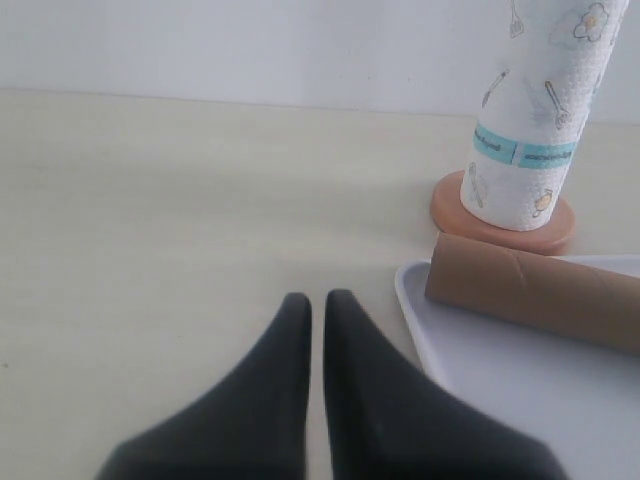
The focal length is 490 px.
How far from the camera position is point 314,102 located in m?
0.677

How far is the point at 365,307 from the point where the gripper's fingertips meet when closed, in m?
0.253

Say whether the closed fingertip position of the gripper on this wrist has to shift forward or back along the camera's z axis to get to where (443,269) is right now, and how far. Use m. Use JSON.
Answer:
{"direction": "forward", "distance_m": 0.227}

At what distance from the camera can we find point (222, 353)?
32.6cm

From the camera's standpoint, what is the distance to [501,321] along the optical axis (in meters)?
0.362

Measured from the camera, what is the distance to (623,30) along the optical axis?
0.612 m

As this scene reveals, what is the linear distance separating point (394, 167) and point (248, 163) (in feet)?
0.537

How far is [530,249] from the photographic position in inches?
16.46

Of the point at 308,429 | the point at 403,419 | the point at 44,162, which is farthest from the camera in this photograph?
the point at 44,162

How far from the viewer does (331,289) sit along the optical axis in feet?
1.252

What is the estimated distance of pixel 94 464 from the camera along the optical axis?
0.858ft

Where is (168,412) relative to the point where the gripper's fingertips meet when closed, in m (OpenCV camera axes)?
(-0.089, 0.081, 0.169)

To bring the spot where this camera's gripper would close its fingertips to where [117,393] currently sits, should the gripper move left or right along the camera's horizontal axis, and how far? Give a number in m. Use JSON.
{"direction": "left", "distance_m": 0.122}

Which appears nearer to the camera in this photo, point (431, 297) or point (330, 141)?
point (431, 297)

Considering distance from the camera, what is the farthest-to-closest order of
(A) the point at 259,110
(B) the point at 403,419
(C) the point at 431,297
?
1. (A) the point at 259,110
2. (C) the point at 431,297
3. (B) the point at 403,419

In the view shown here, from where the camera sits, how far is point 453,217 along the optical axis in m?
0.445

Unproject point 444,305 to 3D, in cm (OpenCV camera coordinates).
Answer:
(9.5, 6.6, 37.1)

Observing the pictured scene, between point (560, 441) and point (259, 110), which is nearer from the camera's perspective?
point (560, 441)

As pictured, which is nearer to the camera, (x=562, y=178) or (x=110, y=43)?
(x=562, y=178)

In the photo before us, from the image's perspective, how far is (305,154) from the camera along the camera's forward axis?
1.863 ft

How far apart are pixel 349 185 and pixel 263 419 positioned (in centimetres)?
45.8

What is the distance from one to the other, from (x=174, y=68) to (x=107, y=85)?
0.096m

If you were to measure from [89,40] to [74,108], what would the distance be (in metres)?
0.087

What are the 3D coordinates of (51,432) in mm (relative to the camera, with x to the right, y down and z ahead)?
(-147, 119, 275)

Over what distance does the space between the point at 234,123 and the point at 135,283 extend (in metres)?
0.307

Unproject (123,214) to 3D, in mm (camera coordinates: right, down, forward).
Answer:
(-176, -3, 448)

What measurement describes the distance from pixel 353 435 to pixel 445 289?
29.7cm
